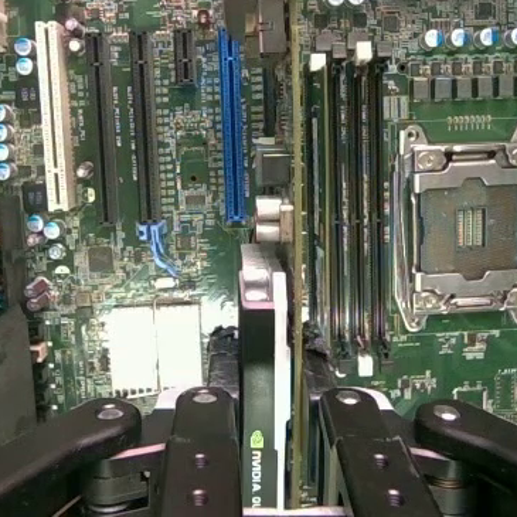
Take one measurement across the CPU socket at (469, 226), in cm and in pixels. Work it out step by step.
Physical size: about 8.3 cm
Opposite edges: (467, 143), (471, 310)
Size in the image = sqrt((471 - 467)^2 + (310 - 143)^2) = 167 px
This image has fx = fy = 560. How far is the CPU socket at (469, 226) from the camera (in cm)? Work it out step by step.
Distance = focal length * physical size / size in the image = 560 * 8.3 / 167 = 27.8 cm
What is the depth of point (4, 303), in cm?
24.8
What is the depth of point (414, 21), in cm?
26.5
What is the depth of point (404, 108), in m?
0.269
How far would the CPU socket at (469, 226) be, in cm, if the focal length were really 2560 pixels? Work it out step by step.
Distance = focal length * physical size / size in the image = 2560 * 8.3 / 167 = 127.2 cm
